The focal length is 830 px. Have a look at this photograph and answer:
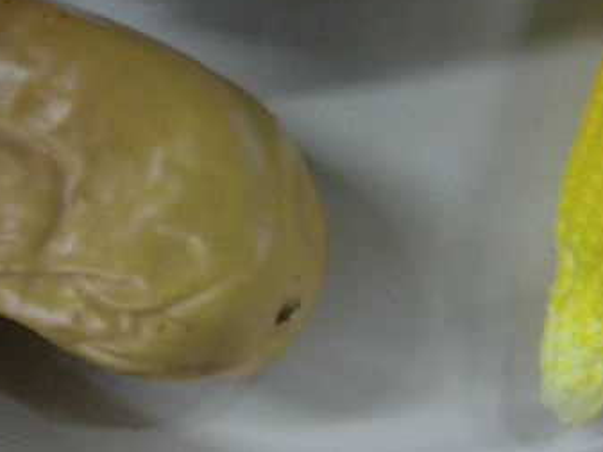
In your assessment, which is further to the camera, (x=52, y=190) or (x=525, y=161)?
(x=525, y=161)

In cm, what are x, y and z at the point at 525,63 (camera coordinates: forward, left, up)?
(18.3, -5.1, 3.7)

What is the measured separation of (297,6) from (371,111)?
0.029 m

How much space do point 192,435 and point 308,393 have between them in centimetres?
2.6

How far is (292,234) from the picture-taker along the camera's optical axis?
0.137 m

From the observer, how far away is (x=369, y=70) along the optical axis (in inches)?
7.32

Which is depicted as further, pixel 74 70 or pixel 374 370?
pixel 374 370

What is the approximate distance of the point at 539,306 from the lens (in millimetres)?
182

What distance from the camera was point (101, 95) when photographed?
0.135 m

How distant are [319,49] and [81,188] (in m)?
0.074

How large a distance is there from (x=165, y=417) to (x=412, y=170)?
2.95 inches

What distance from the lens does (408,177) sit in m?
0.185

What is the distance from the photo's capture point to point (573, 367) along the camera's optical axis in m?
0.161

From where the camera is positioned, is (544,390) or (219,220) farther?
(544,390)

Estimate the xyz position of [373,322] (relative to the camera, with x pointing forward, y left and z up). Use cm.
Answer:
(18.5, -1.6, -2.1)

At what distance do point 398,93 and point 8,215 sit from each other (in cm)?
8.8

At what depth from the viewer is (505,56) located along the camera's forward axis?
7.21 inches

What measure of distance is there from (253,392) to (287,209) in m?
0.064

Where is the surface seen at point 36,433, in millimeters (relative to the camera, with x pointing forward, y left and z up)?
(162, 48, -37)

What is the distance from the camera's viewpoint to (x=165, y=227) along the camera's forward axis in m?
0.132

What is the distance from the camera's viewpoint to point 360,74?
0.186m
